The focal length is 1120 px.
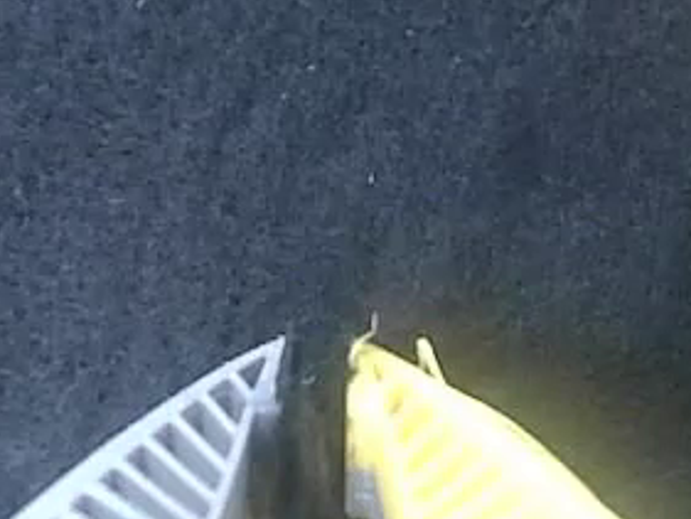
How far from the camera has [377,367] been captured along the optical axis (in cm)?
12.6

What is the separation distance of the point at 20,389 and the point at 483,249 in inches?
2.30

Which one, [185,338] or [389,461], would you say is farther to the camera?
[185,338]

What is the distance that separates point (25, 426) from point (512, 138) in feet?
0.23

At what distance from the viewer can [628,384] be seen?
13.8cm

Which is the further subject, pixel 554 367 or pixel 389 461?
pixel 554 367

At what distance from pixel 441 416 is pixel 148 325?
4.3 cm

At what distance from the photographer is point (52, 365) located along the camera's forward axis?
138mm

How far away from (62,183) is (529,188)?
5.8 centimetres

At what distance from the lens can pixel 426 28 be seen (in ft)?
0.46

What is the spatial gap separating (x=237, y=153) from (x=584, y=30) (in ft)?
0.15

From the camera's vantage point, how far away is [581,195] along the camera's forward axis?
0.14 m

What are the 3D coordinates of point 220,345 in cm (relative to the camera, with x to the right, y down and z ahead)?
(-1.5, 1.0, 13.8)

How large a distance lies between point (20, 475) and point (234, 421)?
0.03 metres

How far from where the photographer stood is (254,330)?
138mm

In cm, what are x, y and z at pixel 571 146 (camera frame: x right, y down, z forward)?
(2.9, -1.4, 14.0)

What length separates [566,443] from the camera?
137 millimetres

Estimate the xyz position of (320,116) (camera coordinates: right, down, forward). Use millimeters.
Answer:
(-3, -18, 140)

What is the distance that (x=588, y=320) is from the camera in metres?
0.14

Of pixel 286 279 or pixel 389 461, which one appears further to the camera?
pixel 286 279

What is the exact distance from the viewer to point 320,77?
5.53 inches
